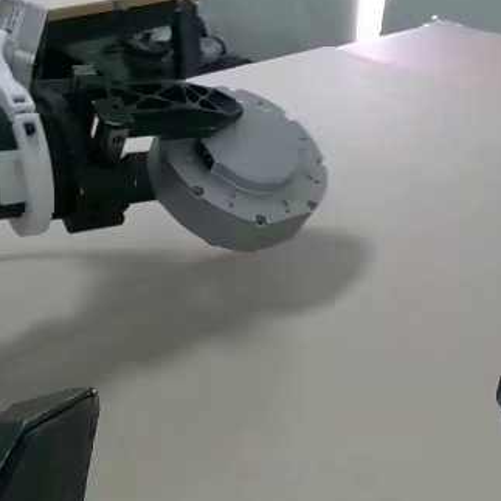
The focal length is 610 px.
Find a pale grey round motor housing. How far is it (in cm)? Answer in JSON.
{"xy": [244, 188], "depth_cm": 28.5}
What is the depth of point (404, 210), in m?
0.39
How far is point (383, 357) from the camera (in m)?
0.28
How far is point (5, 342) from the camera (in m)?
0.31
